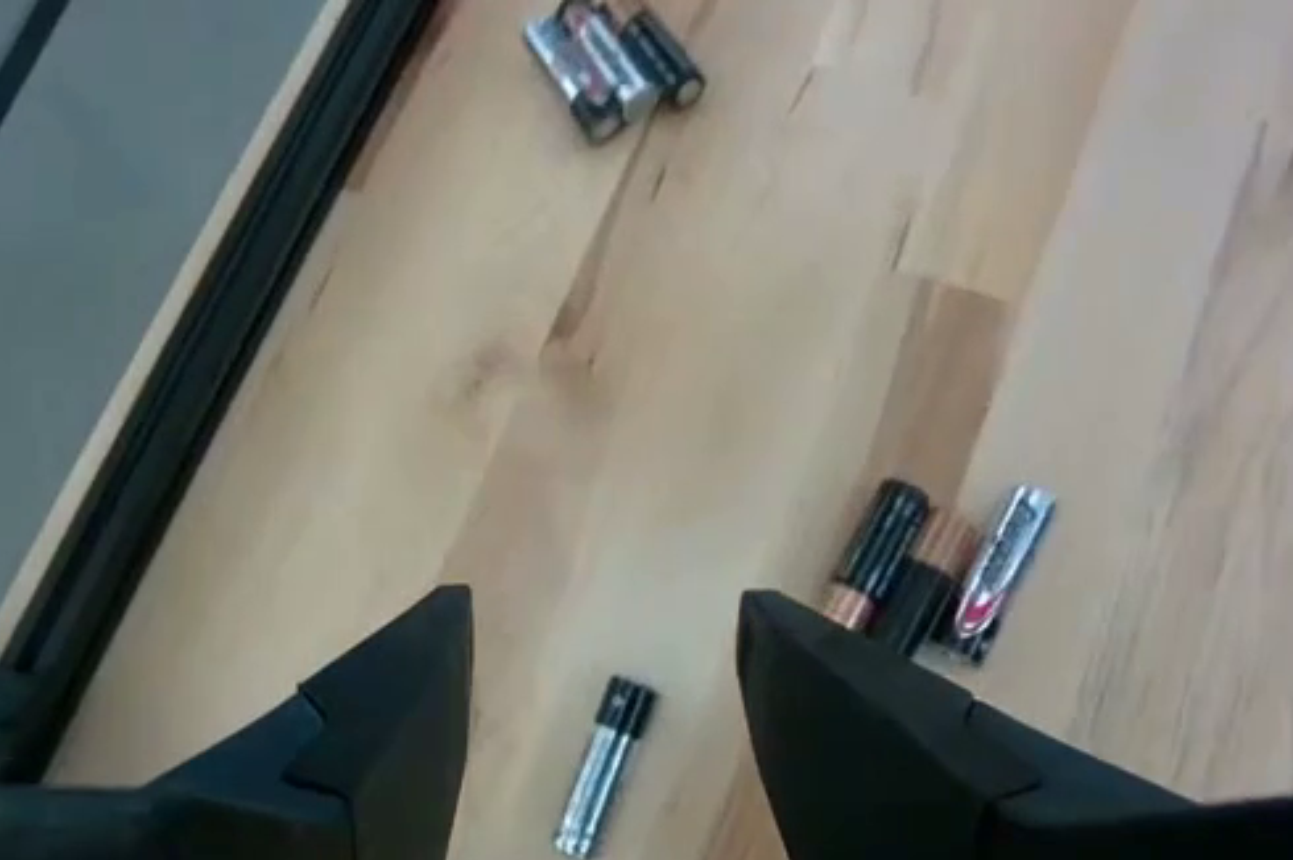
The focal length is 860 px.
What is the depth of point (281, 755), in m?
0.06
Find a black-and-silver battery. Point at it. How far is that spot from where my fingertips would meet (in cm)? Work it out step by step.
Where the fingertips would meet: at (616, 632), depth ≈ 11.0 cm
Black-and-silver battery: at (624, 710), depth ≈ 23.8 cm
Ahead = object depth - fingertip depth = 23.8 - 11.0 = 12.8 cm
Right of the fingertips ≈ 1.4 cm
Down from the fingertips ≈ 4.4 cm
Distance = √(ahead² + right² + down²) = √(12.8² + 1.4² + 4.4²) = 13.6 cm
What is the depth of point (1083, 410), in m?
0.24
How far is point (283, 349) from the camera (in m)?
0.29
